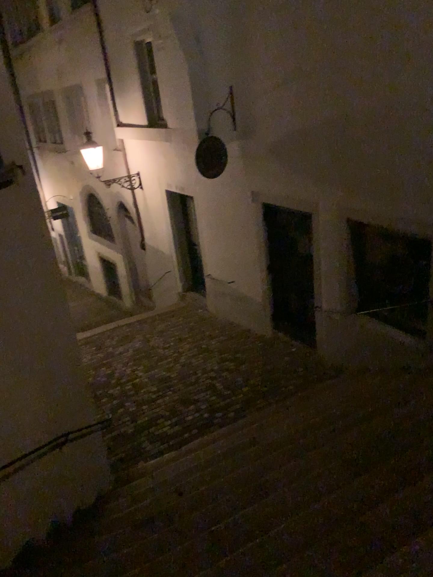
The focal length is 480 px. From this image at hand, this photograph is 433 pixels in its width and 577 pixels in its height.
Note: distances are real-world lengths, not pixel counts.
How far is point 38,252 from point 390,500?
285 centimetres

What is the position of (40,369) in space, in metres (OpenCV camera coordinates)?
(-1.33, 0.66, 3.62)

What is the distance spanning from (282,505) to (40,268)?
2386mm

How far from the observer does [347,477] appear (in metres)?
2.99

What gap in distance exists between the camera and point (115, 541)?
330 cm

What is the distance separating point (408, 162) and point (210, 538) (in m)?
3.78

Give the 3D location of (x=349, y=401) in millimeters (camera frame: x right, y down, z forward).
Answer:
(1334, 1185, 4742)

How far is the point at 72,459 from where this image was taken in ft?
13.1

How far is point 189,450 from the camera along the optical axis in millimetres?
4820

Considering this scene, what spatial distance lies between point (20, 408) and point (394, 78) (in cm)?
420

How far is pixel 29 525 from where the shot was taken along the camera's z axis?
134 inches

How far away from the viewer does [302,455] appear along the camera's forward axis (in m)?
3.70

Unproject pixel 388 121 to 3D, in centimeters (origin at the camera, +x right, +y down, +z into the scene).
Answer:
(167, -156, 462)

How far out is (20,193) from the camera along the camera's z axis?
3465mm

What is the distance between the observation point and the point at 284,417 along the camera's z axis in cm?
493

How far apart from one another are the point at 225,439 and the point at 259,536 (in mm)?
2147

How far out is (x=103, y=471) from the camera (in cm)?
454
